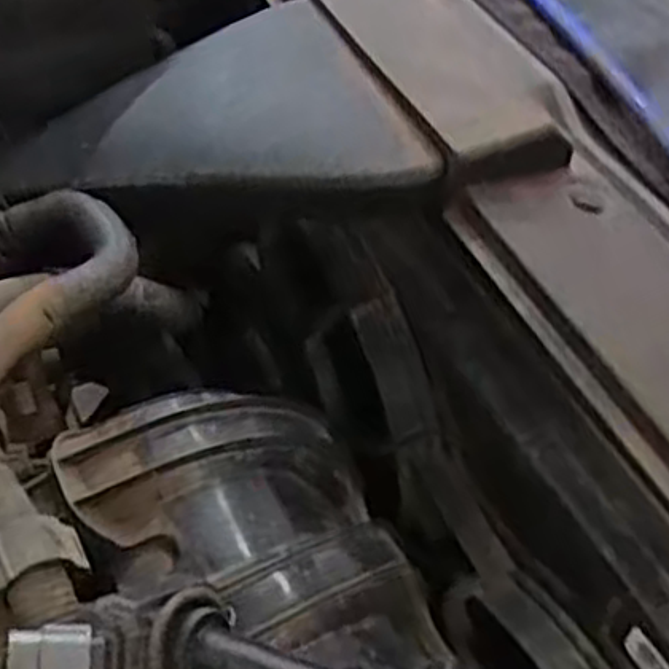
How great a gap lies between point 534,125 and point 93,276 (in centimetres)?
26.7

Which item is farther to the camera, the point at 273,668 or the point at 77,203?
the point at 77,203

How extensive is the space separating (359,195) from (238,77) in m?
0.107

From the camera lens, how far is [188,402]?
1.645 ft

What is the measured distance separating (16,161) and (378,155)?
0.220 metres

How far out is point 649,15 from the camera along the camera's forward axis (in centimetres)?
71.6

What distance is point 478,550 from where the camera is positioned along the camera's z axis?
646 mm

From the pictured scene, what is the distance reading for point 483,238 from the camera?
1.852 ft

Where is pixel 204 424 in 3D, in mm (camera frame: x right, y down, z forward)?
(-63, 43, 492)

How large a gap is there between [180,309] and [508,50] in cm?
27.5

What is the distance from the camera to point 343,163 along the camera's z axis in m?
0.573

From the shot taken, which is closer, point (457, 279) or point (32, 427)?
point (32, 427)

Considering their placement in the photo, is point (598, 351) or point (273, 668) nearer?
point (273, 668)

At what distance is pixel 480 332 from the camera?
0.625 m

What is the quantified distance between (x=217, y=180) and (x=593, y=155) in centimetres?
22.9

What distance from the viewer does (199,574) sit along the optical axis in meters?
0.453

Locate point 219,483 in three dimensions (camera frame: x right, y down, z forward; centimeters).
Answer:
(-5.5, 6.9, 48.3)

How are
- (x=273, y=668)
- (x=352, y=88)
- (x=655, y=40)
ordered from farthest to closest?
(x=655, y=40), (x=352, y=88), (x=273, y=668)

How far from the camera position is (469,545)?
2.125ft

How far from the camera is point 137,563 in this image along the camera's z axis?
0.463 metres

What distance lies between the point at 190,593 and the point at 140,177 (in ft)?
0.921

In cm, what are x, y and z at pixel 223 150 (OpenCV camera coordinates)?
(-6.4, -10.7, 58.0)

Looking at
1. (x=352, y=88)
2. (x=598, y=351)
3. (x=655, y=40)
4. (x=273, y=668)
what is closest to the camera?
(x=273, y=668)
